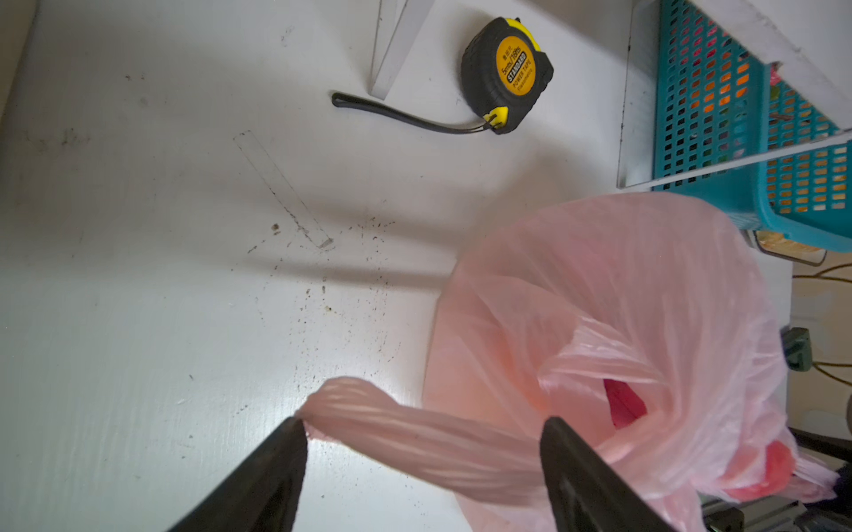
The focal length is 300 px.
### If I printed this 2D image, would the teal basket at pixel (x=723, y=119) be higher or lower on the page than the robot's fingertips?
higher

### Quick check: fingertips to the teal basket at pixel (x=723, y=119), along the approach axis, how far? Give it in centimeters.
24.3 centimeters

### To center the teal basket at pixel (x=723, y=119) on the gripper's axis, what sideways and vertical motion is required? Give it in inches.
right: 11.2 inches, then up: 3.1 inches

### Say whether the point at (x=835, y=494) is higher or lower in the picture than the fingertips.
lower

